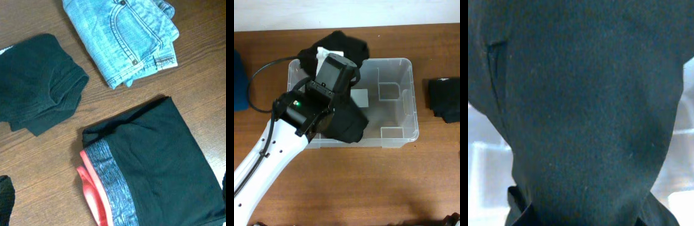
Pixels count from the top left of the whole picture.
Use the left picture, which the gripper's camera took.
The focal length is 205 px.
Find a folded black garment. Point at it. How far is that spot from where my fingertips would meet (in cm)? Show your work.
Where the fingertips would meet: at (109, 187), depth: about 9.5 cm
Folded black garment: at (30, 79), depth: about 33.8 cm
Forward = object depth - fingertip depth = 33.8 - 9.5 = 24.3 cm
Right of the fingertips: about -13.2 cm
Down from the fingertips: about -9.0 cm
Straight-line distance = sqrt(forward^2 + right^2 + down^2) = sqrt(24.3^2 + (-13.2)^2 + (-9.0)^2) = 29.1 cm
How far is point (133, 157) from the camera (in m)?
0.326
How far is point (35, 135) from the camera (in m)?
0.347
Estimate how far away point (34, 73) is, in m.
0.340
